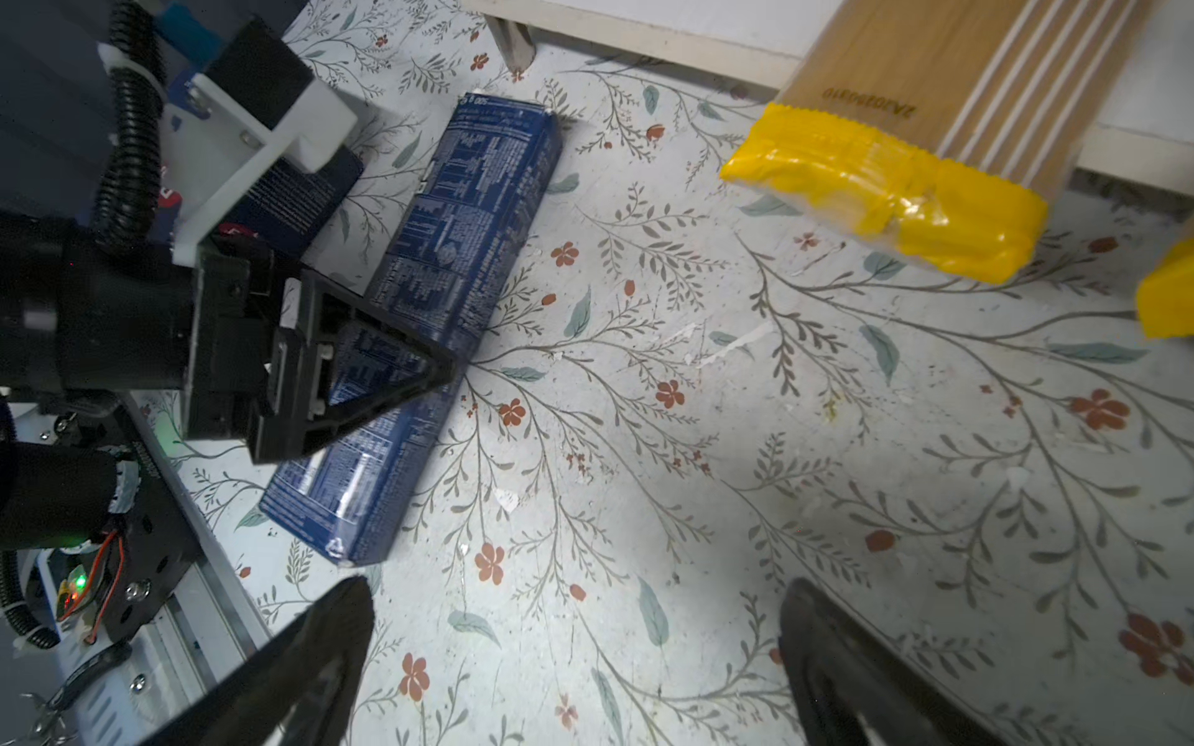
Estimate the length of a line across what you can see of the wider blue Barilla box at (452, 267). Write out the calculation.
Physical size ≈ 27.0 cm
Endpoints: (313, 548), (534, 103)
Size in pixels = √((534 - 313)² + (548 - 103)²) = 497 px
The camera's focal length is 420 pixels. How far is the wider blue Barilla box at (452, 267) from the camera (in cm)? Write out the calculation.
Distance from the camera = focal length · physical size / size in pixels = 420 · 27.0 / 497 = 22.8 cm
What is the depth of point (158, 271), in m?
0.15
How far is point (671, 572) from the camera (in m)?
0.19
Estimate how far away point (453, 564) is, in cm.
22.1
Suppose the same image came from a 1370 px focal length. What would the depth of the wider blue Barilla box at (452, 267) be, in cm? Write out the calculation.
Distance from the camera = focal length · physical size / size in pixels = 1370 · 27.0 / 497 = 74.4 cm
